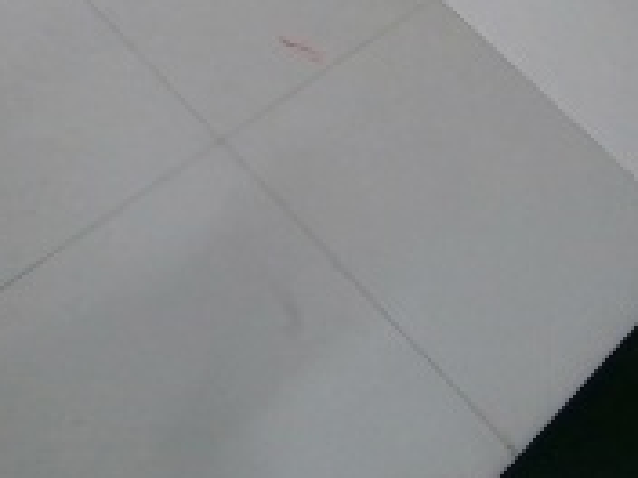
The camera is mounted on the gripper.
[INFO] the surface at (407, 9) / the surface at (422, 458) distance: 13.7 cm
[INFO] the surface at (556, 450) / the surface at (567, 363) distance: 2.3 cm
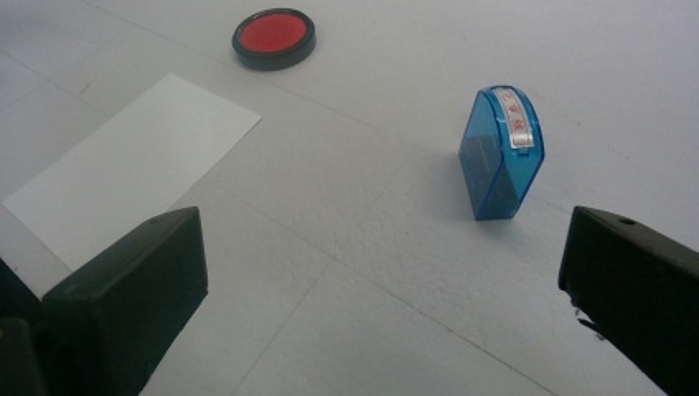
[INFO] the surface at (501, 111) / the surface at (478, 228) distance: 6.6 cm
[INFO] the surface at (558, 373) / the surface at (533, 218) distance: 7.8 cm
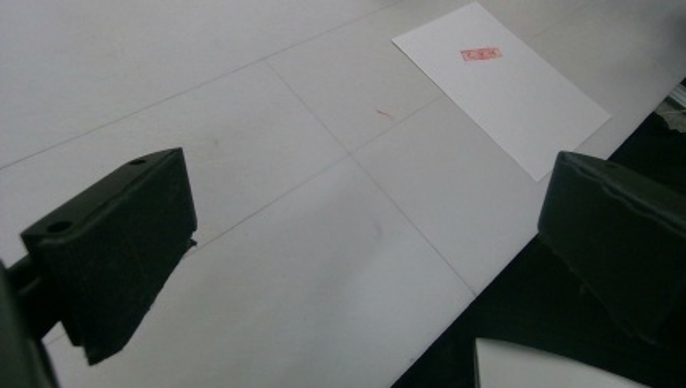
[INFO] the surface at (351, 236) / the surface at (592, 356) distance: 15.9 cm
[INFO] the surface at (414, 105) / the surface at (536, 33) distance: 15.7 cm
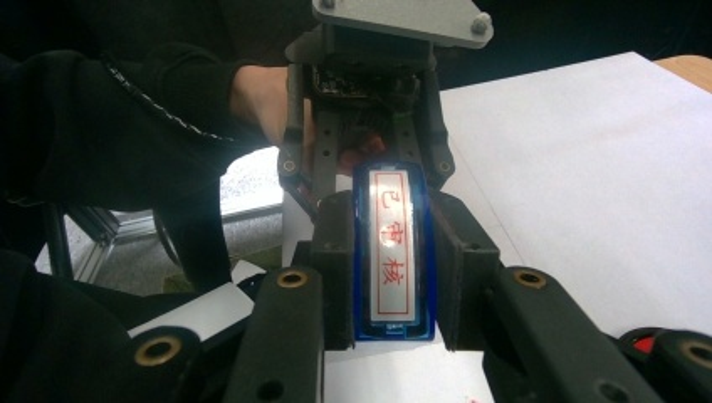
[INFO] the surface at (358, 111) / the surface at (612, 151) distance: 32.2 cm
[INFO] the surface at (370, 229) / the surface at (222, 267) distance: 46.3 cm
